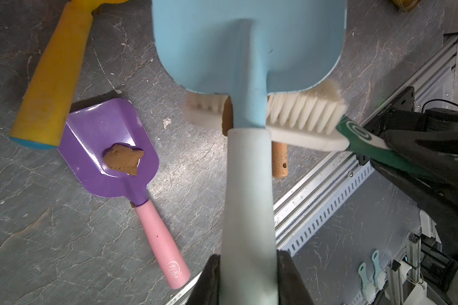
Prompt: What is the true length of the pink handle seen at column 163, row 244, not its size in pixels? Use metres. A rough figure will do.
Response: 0.10

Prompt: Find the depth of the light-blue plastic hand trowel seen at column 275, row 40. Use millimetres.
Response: 85

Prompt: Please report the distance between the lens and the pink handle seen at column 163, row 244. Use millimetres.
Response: 222

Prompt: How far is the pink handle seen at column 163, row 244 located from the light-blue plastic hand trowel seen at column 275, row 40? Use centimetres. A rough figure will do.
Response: 22

